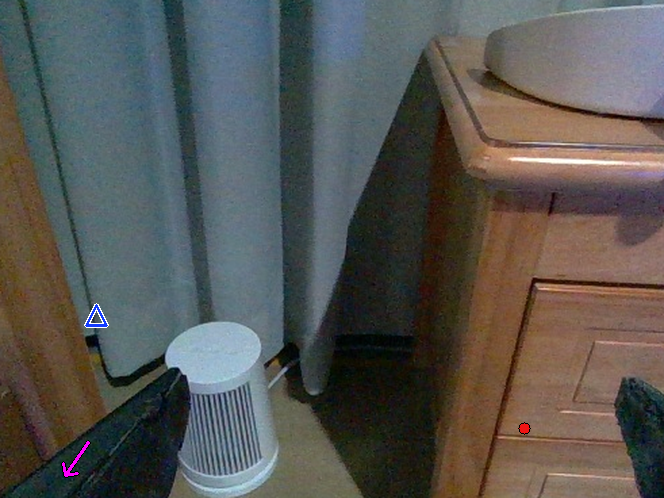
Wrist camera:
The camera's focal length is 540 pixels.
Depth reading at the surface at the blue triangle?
74.8cm or so.

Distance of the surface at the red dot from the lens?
It's 41.5cm away.

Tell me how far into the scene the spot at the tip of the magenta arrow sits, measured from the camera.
7.2cm from the camera.

